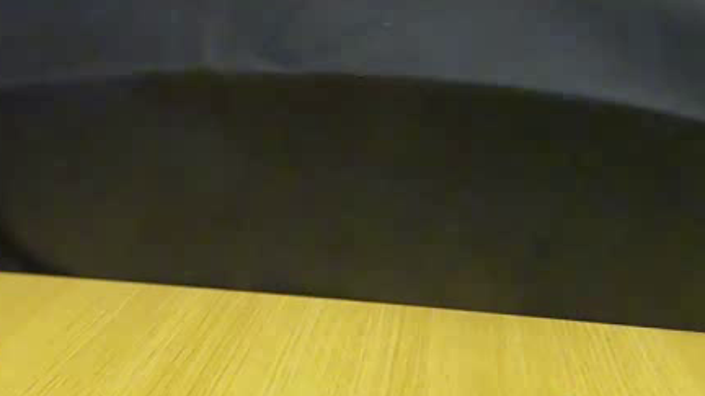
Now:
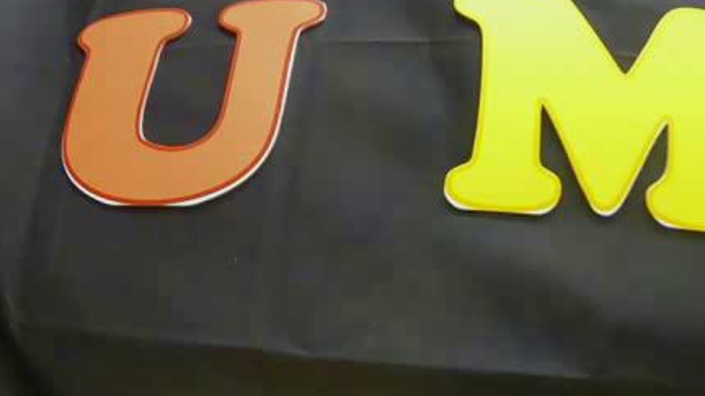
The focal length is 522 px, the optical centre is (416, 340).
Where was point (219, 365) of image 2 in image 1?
[162, 107]
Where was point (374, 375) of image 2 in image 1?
[389, 101]
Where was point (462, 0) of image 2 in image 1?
out of view
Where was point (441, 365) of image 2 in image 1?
[495, 87]
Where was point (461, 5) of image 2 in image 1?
out of view
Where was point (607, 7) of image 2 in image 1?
out of view
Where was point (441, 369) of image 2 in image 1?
[495, 92]
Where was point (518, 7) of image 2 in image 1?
out of view
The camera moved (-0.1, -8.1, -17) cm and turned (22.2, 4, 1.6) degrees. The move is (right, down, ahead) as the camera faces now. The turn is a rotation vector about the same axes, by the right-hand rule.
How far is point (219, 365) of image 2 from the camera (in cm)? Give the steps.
In image 1: (162, 107)
Lens distortion: too large to triangulate
Estimated depth ≈ 49.2 cm
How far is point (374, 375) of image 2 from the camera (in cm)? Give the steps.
In image 1: (389, 101)
Lens distortion: too large to triangulate
Estimated depth ≈ 49.1 cm
